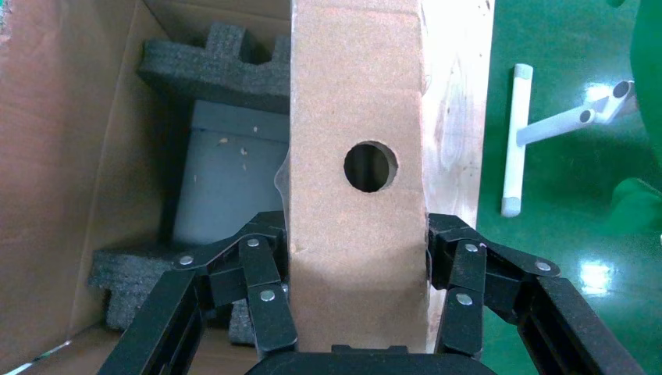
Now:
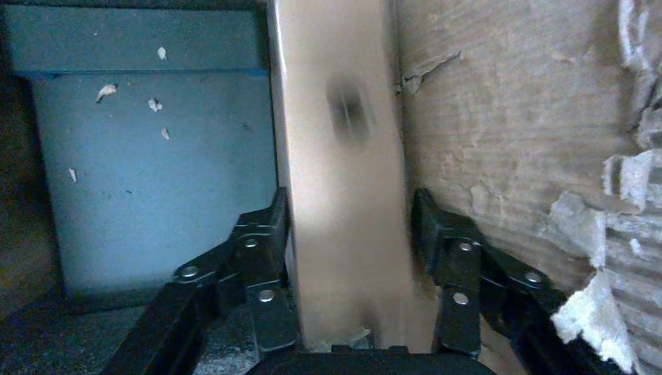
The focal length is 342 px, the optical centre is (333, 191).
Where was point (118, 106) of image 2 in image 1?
[226, 149]
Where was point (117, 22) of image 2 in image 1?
[238, 112]
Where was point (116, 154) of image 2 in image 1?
[218, 172]
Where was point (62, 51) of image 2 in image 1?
[211, 120]
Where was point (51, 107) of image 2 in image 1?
[196, 144]
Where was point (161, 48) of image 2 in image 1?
[255, 127]
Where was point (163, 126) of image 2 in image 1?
[244, 163]
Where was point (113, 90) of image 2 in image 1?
[226, 141]
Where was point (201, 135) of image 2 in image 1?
[262, 171]
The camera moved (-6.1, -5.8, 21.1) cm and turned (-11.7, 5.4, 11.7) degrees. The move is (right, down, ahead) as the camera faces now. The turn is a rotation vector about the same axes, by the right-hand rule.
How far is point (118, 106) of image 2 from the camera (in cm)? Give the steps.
In image 1: (226, 149)
Lens distortion: small
Without the rotation = (226, 149) rotated by (11.7, -5.4, -11.7) degrees = (170, 101)
Parallax in x = 170 - 118 = 52 px
Pixels from centre = 170 - 333 = -163 px
Depth = (focal length · move right - pixels from centre · move ahead) / parallax = (342 · (-6.1) - (-163) · 21.1) / 52 = (-2086.2 - (-3439.3)) / 52 = 1353.1 / 52 = 26.0 cm
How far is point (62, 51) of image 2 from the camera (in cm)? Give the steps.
In image 1: (211, 120)
Lens distortion: small
Without the rotation = (211, 120) rotated by (11.7, -5.4, -11.7) degrees = (144, 72)
Parallax in x = 144 - 62 = 82 px
Pixels from centre = 144 - 333 = -189 px
Depth = (focal length · move right - pixels from centre · move ahead) / parallax = (342 · (-6.1) - (-189) · 21.1) / 82 = (-2086.2 - (-3987.9)) / 82 = 1901.7 / 82 = 23.2 cm
